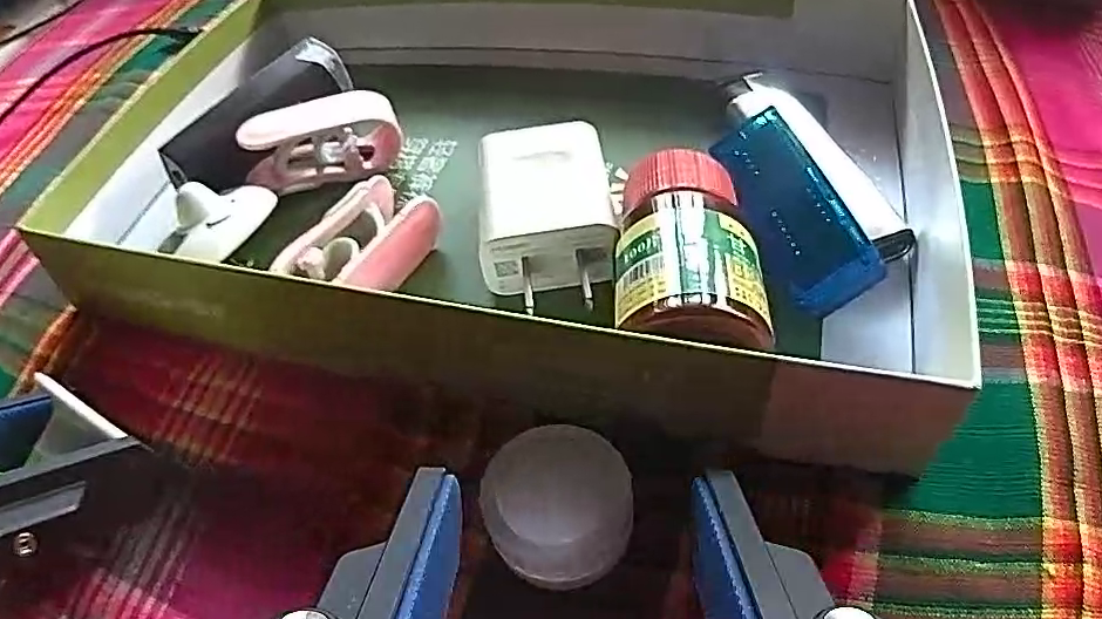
**Question:** What gripper opening do I need for the small translucent round jar seen at column 556, row 504? Tell me briefly.
**Answer:** I'd say 27 mm.

**Question:** Give me the range from the camera to the small translucent round jar seen at column 556, row 504. Tell me briefly.
**Answer:** Its depth is about 121 mm.

